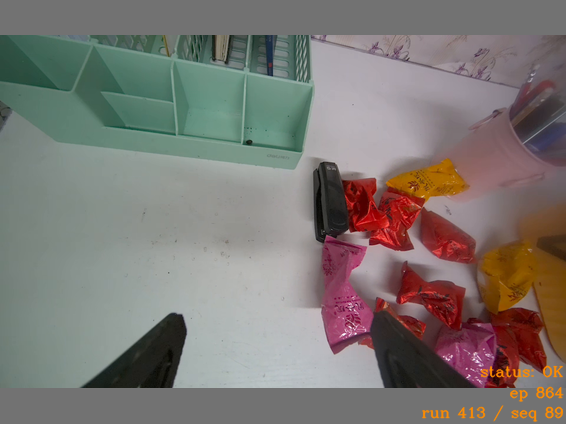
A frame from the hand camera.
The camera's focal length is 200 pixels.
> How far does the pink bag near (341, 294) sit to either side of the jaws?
0.063 m right, more or less.
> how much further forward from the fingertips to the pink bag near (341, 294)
Roughly 0.084 m.
